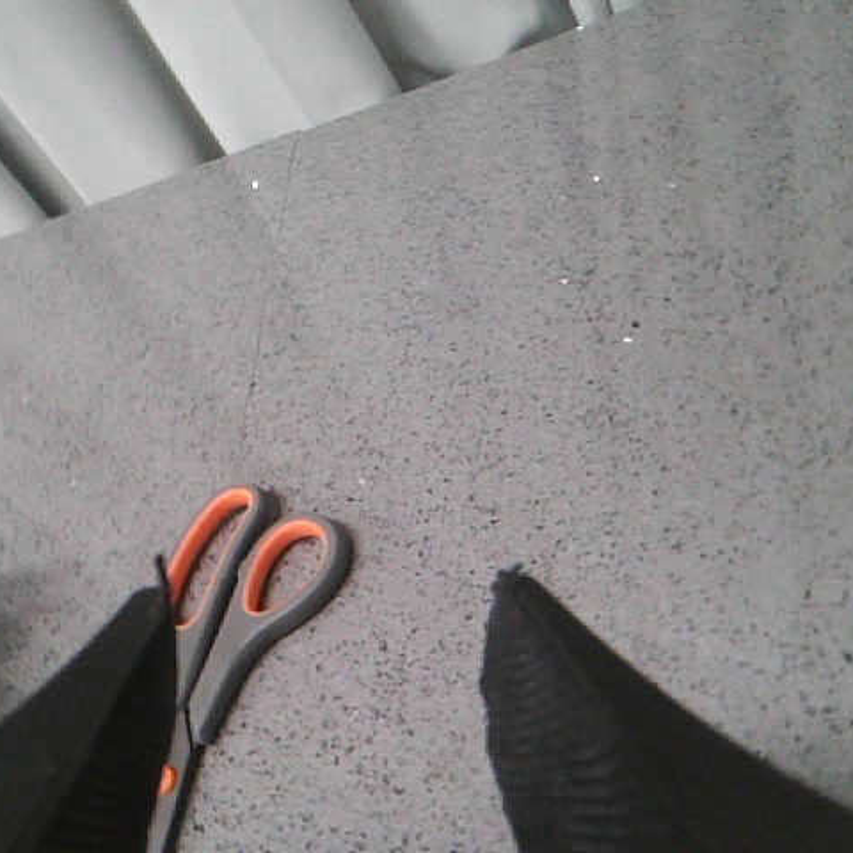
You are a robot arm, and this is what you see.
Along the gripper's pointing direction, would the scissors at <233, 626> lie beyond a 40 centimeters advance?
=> no
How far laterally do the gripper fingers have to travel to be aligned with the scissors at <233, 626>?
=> 3.6 centimeters to the left
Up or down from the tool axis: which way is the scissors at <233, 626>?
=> down
